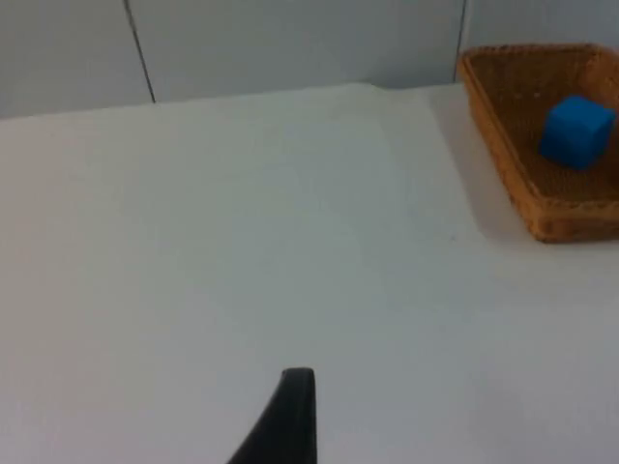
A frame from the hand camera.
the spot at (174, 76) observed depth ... 74.1 cm
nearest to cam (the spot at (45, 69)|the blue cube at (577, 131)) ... the blue cube at (577, 131)
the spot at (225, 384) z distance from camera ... 46.8 cm
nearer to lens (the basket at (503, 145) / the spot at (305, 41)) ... the basket at (503, 145)
